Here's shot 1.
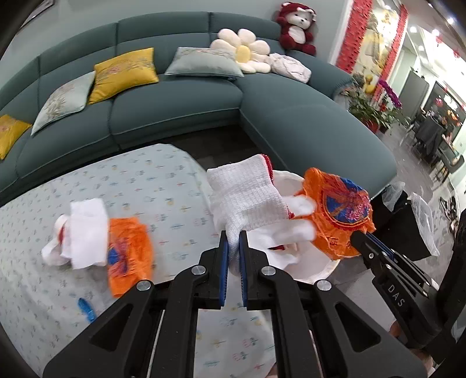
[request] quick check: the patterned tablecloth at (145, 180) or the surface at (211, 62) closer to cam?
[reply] the patterned tablecloth at (145, 180)
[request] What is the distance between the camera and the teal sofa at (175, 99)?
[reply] approximately 75 cm
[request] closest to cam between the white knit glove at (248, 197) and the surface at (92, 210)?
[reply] the white knit glove at (248, 197)
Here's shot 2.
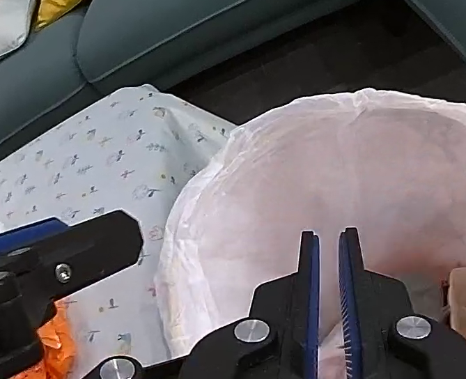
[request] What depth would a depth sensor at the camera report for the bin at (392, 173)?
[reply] approximately 33 cm
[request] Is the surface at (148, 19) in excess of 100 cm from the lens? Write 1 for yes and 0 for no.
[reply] 0
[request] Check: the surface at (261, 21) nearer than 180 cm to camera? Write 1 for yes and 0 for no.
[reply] 1
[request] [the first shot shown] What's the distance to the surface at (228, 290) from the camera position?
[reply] approximately 26 cm
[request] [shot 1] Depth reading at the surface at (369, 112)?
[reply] approximately 126 cm
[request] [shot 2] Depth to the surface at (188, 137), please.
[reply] approximately 47 cm
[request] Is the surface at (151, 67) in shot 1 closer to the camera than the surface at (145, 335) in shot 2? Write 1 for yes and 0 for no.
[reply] 0
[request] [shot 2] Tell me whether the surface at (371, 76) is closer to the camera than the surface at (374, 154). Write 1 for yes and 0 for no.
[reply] 0
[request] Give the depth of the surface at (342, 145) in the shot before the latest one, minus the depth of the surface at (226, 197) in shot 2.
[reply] 33 cm
